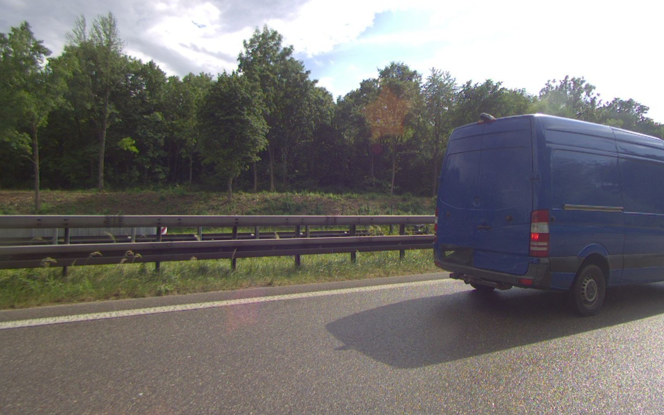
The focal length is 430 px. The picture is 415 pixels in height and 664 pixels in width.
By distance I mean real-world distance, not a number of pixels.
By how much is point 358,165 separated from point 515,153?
198 feet

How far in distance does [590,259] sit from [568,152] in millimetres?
1428

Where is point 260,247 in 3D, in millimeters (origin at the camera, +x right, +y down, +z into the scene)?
(-1289, 695, 7926)

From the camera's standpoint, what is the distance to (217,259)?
27.7 feet

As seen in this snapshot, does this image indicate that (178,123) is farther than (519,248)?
Yes

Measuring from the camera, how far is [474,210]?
5358 millimetres

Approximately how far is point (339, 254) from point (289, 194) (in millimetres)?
34030

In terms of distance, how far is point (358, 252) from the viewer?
31.7ft

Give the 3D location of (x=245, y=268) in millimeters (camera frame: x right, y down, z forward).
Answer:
(-1577, 1079, 8000)

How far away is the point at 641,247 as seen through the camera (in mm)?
6637

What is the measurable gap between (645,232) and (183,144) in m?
54.8

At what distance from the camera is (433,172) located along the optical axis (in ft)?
19.8

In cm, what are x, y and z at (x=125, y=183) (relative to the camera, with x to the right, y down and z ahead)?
(-2314, -260, 4883)

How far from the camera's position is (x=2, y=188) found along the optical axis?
4104cm

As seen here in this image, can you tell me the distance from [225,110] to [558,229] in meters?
37.3

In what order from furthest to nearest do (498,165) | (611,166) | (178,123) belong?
1. (178,123)
2. (611,166)
3. (498,165)

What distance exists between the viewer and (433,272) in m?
6.01

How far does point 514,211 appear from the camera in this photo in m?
5.13

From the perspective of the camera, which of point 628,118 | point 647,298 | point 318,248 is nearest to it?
point 647,298

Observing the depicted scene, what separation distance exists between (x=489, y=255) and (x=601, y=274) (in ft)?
6.96

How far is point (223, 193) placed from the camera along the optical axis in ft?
137

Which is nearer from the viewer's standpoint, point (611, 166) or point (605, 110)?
point (611, 166)

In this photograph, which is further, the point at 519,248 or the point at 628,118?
the point at 628,118
